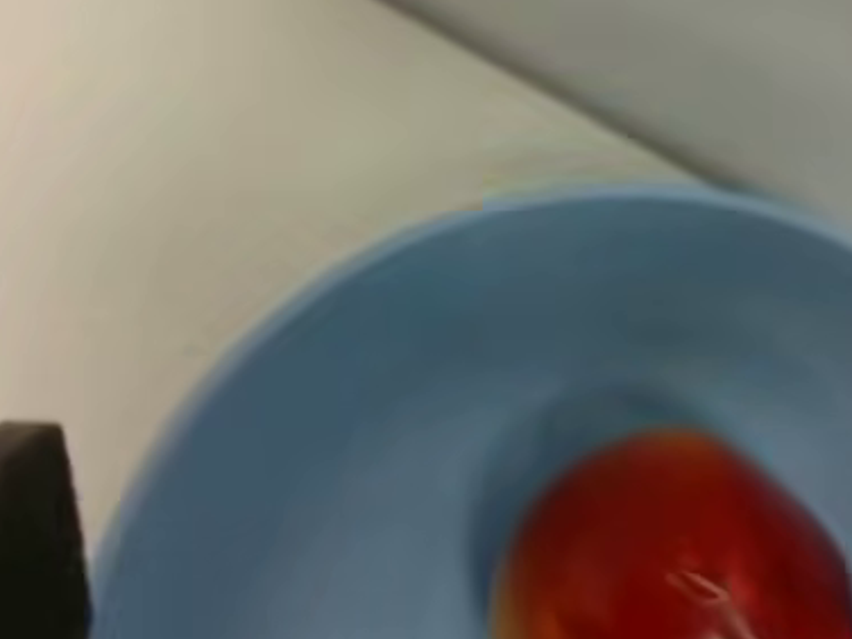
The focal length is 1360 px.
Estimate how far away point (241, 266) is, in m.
0.379
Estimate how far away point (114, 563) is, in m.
0.254
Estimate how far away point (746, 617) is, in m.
0.264
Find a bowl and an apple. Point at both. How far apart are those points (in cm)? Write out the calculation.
Bowl: at (302, 547), depth ~ 31.1 cm
Apple: at (665, 588), depth ~ 26.5 cm
Gap in the image plane ~ 8.1 cm
Depth gap = 31.1 - 26.5 = 4.6 cm
Straight-line distance = sqrt(gap in the image plane**2 + depth gap**2) = sqrt(8.1**2 + 4.6**2) = 9.3 cm
